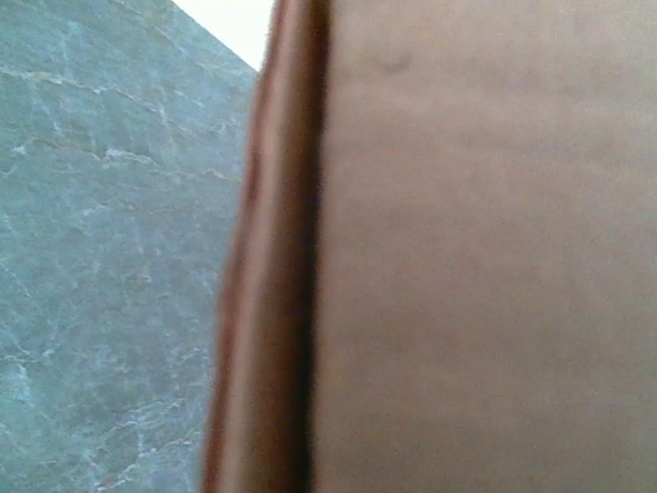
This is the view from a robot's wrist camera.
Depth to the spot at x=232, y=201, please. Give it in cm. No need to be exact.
37 cm
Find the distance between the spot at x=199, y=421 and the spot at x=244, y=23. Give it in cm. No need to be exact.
31 cm
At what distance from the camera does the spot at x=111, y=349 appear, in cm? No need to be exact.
23 cm
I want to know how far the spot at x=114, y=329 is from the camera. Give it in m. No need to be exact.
0.24 m
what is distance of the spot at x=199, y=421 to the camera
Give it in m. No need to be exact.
0.27 m
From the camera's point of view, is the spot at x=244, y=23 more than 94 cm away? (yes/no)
no
